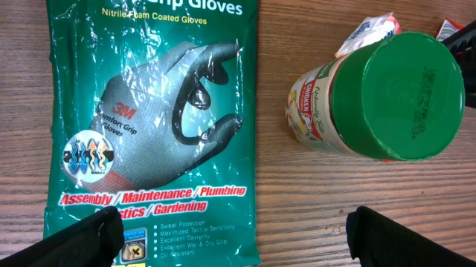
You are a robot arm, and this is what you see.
1. Reading the camera's view from left to right, is the gripper reached before the green-lidded jar?
Yes
2. From the camera's view, to catch the green-lidded jar before it topples sideways into the green glove pack, put the support on its left or right side?
Left
3. To separate the green glove pack from the gripper, is it good advice to move the green glove pack toward the camera image's left?
Yes
